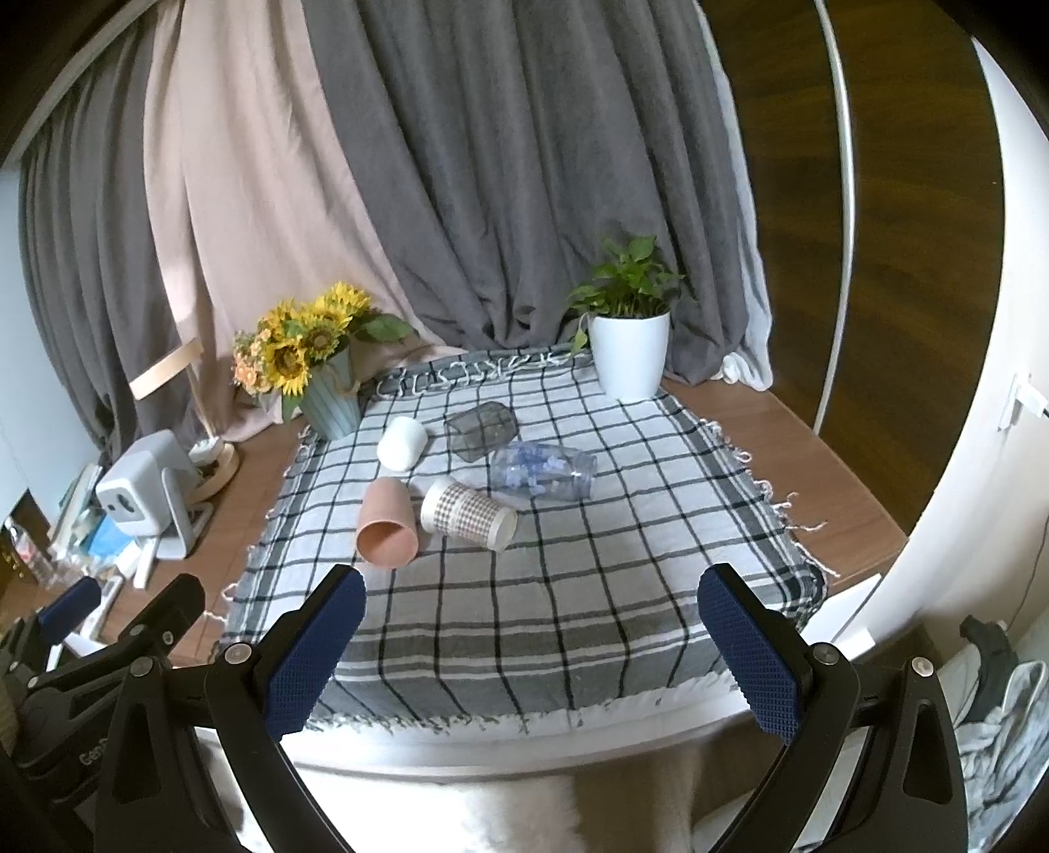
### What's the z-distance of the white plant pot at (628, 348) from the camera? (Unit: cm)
61.7 cm.

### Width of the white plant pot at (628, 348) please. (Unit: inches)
4.8 in.

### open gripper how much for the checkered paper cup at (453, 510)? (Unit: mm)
55 mm.

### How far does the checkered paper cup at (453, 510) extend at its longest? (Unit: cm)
10.9 cm.

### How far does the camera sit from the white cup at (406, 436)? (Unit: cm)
58.3 cm.

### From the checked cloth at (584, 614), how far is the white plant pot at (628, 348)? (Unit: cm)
41.9 cm.

